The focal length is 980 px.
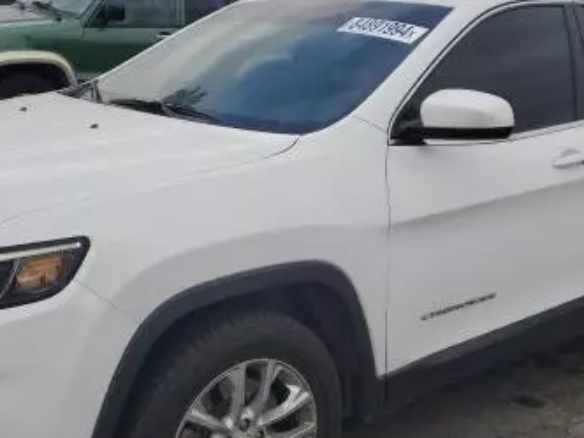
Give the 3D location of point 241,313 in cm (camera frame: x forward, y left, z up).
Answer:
(278, 14, -27)

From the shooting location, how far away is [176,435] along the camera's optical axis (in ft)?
8.73

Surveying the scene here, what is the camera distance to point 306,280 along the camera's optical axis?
285 centimetres

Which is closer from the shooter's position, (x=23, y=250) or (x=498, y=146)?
(x=23, y=250)

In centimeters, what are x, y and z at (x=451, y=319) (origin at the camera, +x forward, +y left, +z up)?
(334, -53, -34)

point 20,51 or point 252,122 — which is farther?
point 20,51

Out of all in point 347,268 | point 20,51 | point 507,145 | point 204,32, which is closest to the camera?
point 347,268

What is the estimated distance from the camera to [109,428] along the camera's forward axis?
8.29 feet

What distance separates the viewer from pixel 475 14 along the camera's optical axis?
3543 millimetres

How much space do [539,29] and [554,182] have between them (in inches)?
25.0

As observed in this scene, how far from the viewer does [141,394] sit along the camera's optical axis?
2.60m

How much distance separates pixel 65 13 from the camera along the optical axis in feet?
28.3

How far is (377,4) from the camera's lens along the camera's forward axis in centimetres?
371

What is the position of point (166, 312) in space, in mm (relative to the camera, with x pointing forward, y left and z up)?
(2546, 326, -241)

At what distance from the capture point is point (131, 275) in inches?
97.5

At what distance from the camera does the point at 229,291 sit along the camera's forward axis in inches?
105

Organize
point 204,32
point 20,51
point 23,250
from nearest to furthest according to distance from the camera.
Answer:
point 23,250
point 204,32
point 20,51

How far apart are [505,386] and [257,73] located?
186 centimetres

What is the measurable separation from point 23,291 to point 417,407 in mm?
2185

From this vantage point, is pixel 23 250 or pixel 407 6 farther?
pixel 407 6

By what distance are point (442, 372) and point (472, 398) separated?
935 mm

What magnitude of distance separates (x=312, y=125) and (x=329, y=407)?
87 cm

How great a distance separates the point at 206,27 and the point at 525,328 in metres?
1.83
